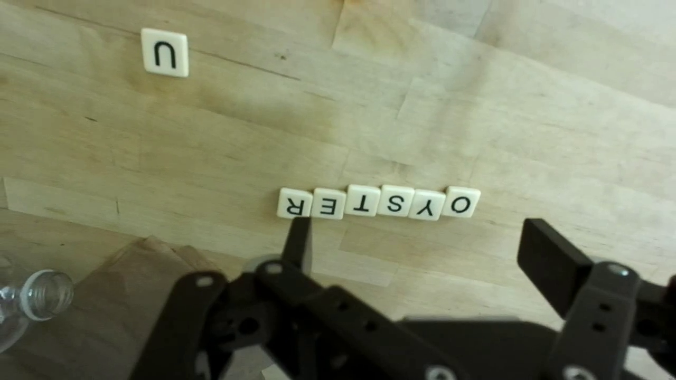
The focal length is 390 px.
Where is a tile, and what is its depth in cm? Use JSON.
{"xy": [162, 44], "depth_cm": 17.1}
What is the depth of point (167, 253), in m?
0.241
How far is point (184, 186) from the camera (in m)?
0.216
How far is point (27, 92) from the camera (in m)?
0.185
